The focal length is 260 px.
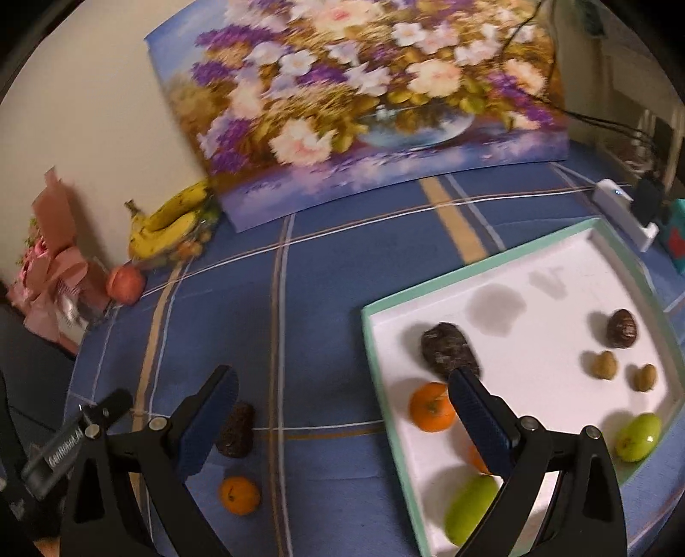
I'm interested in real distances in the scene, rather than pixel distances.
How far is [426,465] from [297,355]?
5.91 inches

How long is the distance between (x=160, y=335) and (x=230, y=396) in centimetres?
31.9

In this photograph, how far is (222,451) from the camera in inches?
7.16

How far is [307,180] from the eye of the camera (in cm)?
34.5

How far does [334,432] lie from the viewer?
19.1 centimetres

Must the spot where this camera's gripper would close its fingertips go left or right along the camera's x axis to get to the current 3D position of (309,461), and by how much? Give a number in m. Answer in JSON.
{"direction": "left", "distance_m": 0.027}

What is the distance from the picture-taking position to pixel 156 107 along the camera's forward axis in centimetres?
27.5

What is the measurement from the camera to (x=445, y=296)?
0.221 m

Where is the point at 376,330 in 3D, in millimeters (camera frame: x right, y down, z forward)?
(31, 32, 227)

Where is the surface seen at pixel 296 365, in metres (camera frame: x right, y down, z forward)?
(-0.042, 0.066, 0.236)

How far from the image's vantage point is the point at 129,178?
354 millimetres

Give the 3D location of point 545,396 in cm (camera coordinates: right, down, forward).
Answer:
(16.0, 8.0, 14.8)

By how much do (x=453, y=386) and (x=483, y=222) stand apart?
23.0 centimetres

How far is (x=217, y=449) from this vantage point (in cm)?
20.5

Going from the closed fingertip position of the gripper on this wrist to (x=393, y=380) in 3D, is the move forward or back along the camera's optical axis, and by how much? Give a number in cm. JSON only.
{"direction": "forward", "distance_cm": 7.0}

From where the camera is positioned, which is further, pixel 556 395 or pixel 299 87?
pixel 299 87

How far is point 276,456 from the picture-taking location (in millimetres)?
190

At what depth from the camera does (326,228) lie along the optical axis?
0.332m

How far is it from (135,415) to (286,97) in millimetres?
475

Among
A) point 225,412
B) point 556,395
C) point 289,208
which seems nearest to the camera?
point 225,412

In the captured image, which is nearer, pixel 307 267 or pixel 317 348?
pixel 317 348

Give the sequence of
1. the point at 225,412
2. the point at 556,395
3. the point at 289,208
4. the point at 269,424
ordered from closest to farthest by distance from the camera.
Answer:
1. the point at 225,412
2. the point at 556,395
3. the point at 269,424
4. the point at 289,208

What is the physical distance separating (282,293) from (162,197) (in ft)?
1.178

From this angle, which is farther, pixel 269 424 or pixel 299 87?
pixel 299 87

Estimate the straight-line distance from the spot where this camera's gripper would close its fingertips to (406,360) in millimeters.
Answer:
94

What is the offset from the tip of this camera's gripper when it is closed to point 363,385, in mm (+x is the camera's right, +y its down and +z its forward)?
(17, 39, 78)

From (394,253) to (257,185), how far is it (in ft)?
0.741
